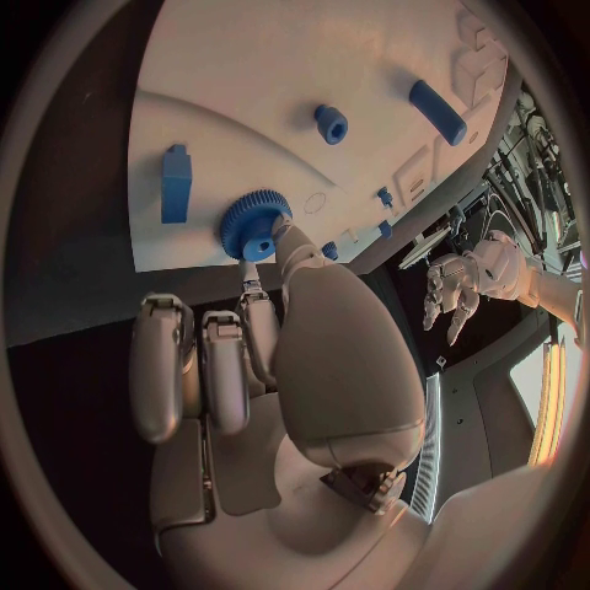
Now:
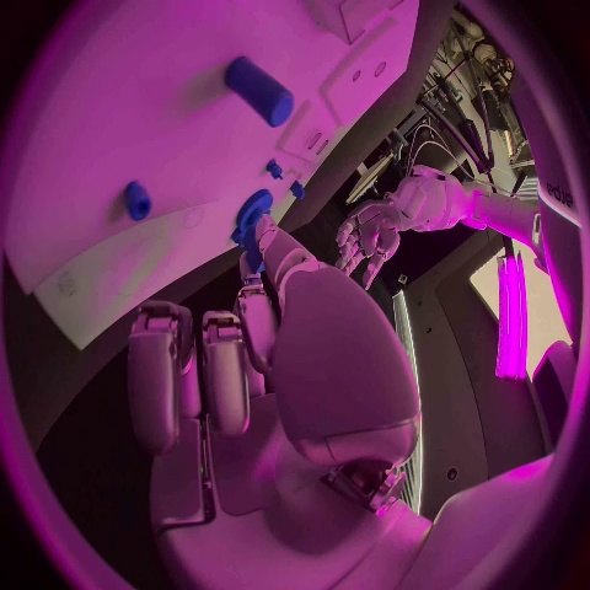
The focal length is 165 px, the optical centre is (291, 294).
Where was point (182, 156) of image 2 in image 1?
[356, 128]
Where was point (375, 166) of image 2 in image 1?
[431, 237]
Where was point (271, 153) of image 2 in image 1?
[386, 180]
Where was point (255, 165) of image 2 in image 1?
[375, 184]
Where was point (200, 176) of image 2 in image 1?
[352, 160]
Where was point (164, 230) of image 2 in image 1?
[293, 193]
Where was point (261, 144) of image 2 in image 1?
[387, 166]
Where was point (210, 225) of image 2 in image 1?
[320, 223]
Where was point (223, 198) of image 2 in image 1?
[343, 200]
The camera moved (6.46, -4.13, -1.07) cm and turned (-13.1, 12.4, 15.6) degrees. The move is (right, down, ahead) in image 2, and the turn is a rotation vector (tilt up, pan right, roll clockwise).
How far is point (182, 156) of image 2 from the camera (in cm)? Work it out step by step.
In image 1: (356, 128)
Lens distortion: too large to triangulate
Depth: about 7.3 cm
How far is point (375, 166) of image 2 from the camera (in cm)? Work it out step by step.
In image 1: (431, 237)
Lens distortion: too large to triangulate
Depth: about 126.8 cm
